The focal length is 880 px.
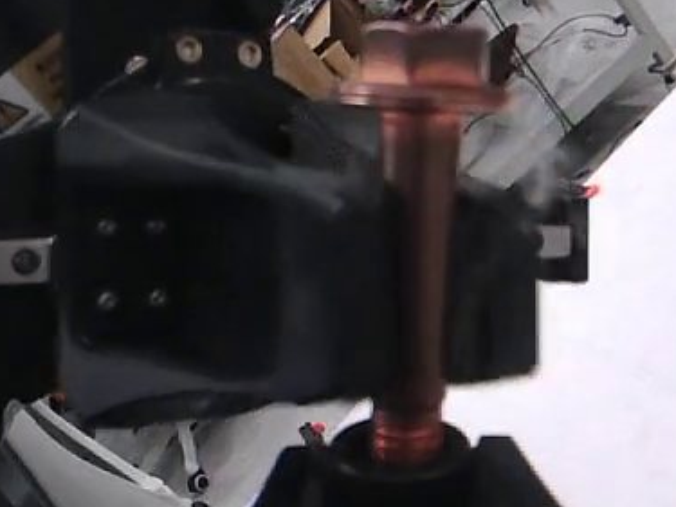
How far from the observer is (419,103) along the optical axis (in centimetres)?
9.1

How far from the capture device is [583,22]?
8.068 feet

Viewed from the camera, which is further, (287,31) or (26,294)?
(287,31)

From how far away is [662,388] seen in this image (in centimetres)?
48.2

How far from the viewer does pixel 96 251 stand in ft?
0.442

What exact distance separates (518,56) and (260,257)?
2.639 metres

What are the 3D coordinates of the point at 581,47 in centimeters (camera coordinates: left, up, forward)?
(-67.7, 57.2, 242.0)

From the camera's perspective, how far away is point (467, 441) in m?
0.108

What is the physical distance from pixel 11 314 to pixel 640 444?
376 mm

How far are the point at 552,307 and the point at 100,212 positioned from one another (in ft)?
1.731

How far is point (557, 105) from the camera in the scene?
237.3 centimetres

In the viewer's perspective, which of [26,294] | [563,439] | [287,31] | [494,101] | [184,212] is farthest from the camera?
[287,31]

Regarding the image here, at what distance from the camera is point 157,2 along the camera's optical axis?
0.185 meters

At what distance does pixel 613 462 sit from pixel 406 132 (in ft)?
1.366

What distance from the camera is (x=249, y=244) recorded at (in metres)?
0.115

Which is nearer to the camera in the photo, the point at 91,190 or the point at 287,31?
the point at 91,190

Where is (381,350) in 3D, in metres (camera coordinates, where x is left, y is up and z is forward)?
(-0.005, -0.011, 0.100)

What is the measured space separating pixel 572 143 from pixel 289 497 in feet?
7.859

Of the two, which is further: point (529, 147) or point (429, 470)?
point (529, 147)

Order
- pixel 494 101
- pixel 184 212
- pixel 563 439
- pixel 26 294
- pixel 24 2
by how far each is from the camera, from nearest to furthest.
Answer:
pixel 494 101 → pixel 184 212 → pixel 26 294 → pixel 24 2 → pixel 563 439

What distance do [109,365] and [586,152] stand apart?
2.335m

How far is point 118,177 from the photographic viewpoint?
0.436ft

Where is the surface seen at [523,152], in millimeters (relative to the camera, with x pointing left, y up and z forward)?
(-500, 272, 2350)
